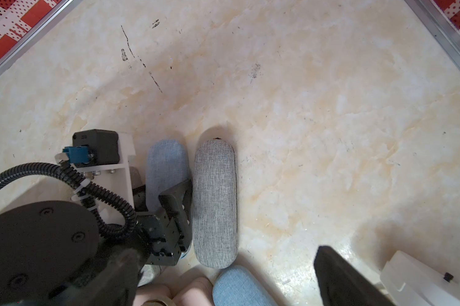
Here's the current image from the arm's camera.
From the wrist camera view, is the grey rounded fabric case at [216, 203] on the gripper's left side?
Yes.
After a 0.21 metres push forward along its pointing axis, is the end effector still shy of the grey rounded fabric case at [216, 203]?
No.
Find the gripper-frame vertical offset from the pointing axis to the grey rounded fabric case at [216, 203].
Down: 0.098 metres.
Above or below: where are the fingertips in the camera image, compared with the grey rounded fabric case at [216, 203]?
Below.
